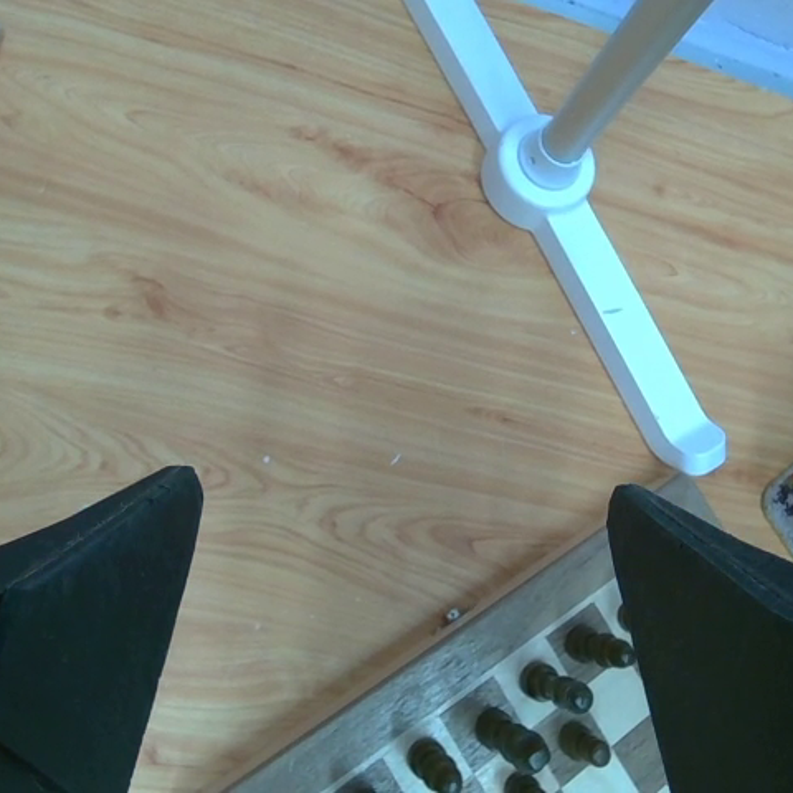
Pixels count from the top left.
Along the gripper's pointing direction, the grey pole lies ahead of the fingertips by 22.5 cm.
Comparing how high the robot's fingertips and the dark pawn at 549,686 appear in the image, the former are higher.
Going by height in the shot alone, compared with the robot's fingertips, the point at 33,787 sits lower.
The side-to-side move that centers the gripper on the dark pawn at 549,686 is 6.3 cm right.
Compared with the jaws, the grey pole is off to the right.
